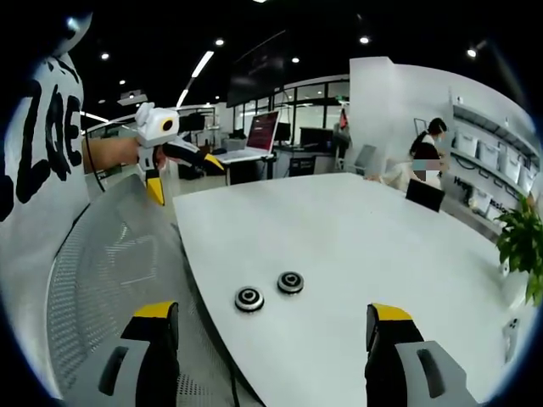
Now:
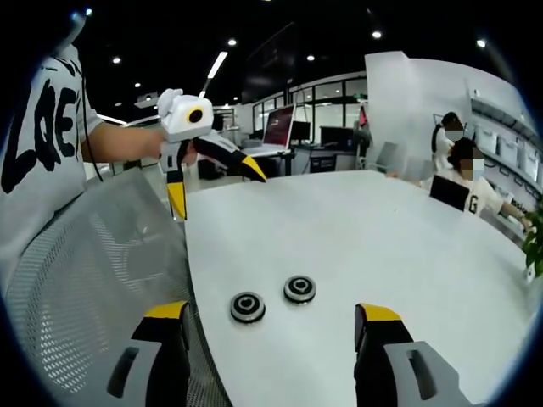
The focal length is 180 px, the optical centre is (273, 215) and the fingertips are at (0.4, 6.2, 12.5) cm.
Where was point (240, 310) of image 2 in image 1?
[244, 301]
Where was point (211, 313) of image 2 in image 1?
[217, 305]
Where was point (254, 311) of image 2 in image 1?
[255, 302]
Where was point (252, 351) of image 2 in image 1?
[257, 334]
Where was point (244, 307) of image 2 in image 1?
[247, 298]
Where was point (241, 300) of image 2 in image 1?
[244, 293]
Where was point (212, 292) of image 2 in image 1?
[216, 288]
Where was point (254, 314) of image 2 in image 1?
[255, 305]
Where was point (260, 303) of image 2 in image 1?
[259, 296]
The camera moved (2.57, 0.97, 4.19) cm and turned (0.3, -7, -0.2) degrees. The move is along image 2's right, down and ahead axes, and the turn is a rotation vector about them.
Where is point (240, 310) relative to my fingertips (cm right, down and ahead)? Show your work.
In image 1: (244, 301)
Lens distortion: large, but it has little effect on this depth
Without the rotation = (244, 301) rotated by (-0.3, 7, 0.2) degrees = (266, 301)
Disparity in x = 266 - 240 = 26 px
Pixels from centre = 266 - 273 = -7 px
Depth = (focal length · move right - pixels from centre · move ahead) / disparity = (180 · 2.57 - (-7) · 4.19) / 26 = (462.6 - (-29.33)) / 26 = 491.93 / 26 = 18.9 cm
Right of the camera ≈ -3.9 cm
Down from the camera ≈ 11.3 cm
From the fingertips = (right, down, depth) - fingertips = (-3.9, 11.3, 18.9) - (0.4, 6.2, 12.5) = (-4.3, 5.1, 6.4) cm
Would closing now pinch that exact spot? no
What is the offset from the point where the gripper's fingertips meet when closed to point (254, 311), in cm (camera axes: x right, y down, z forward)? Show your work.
In image 1: (255, 302)
Lens distortion: large, but it has little effect on this depth
Without the rotation = (255, 302) rotated by (-0.3, 7, 0.2) degrees = (277, 303)
Disparity in x = 277 - 254 = 23 px
Pixels from centre = 277 - 273 = 4 px
Depth = (focal length · move right - pixels from centre · move ahead) / disparity = (180 · 2.57 - 4 · 4.19) / 23 = (462.6 - 16.76) / 23 = 445.84 / 23 = 19.4 cm
Right of the camera ≈ -2.3 cm
Down from the camera ≈ 11.6 cm
From the fingertips = (right, down, depth) - fingertips = (-2.3, 11.6, 19.4) - (0.4, 6.2, 12.5) = (-2.7, 5.4, 6.9) cm
Would closing now pinch that exact spot? no
